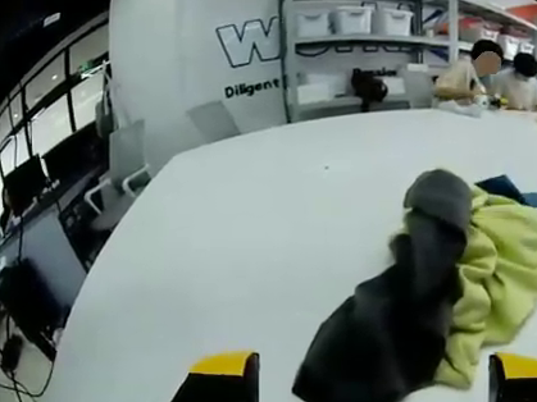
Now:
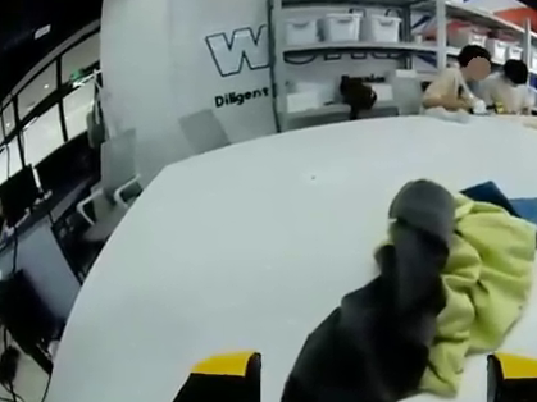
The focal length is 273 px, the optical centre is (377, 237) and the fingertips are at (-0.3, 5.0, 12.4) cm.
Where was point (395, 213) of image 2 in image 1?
[410, 202]
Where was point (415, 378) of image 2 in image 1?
[431, 369]
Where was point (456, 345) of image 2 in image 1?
[472, 336]
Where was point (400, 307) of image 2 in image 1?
[417, 297]
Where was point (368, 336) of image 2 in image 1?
[384, 325]
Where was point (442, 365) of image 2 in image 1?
[458, 356]
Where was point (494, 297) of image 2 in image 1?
[509, 289]
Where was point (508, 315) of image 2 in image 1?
[522, 307]
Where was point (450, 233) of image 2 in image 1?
[467, 222]
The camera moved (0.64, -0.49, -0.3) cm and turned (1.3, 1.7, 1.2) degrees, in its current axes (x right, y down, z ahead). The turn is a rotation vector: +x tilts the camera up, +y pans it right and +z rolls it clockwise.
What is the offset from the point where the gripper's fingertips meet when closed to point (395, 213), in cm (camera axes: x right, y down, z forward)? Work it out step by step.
Match in image 1: (410, 202)
Lens distortion: small
Corrected for the turn = (410, 202) rotated by (-1.3, -1.7, -1.2) degrees = (401, 208)
Disparity in x = 401 − 395 = 6 px, too small to triangulate
Depth by eye ≈ 26.0 cm
Right of the camera = (x − centre x) × depth / focal length = (395 − 377) × 26.0 / 273 = 1.7 cm
Down from the camera = (y − centre y) × depth / focal length = (213 − 237) × 26.0 / 273 = -2.3 cm
From the fingertips = (right, down, depth) − fingertips = (1.7, -2.3, 26.0) − (-0.3, 5.0, 12.4) = (2.0, -7.3, 13.6) cm
Between the fingers? no
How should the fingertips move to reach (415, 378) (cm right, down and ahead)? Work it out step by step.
Match in image 1: (431, 369)
Lens distortion: too large to triangulate
Depth by eye ≈ 16.9 cm
Right of the camera ≈ 2.7 cm
Down from the camera ≈ 9.8 cm
From the fingertips = (right, down, depth) − fingertips = (2.7, 9.8, 16.9) − (-0.3, 5.0, 12.4) = (3.0, 4.8, 4.5) cm
Between the fingers? no
